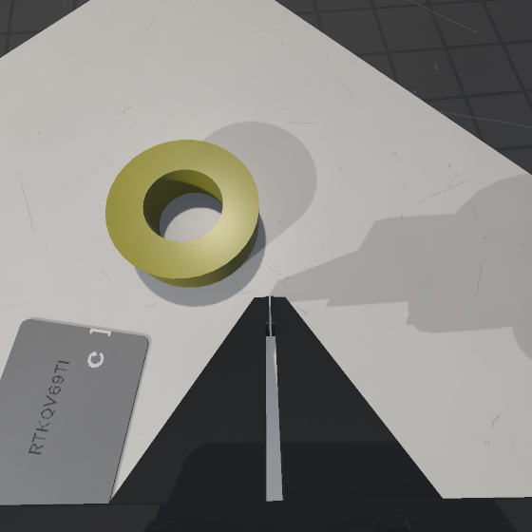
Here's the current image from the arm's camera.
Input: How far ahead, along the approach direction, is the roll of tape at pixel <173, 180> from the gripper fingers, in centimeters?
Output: 2.8 cm
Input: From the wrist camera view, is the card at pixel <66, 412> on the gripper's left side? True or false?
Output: true
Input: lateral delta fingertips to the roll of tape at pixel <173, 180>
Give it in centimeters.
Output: left by 4.2 cm
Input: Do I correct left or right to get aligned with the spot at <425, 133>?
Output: right
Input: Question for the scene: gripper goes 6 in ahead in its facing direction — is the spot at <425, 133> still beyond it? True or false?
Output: false
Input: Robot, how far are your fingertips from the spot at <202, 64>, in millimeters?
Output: 138 mm
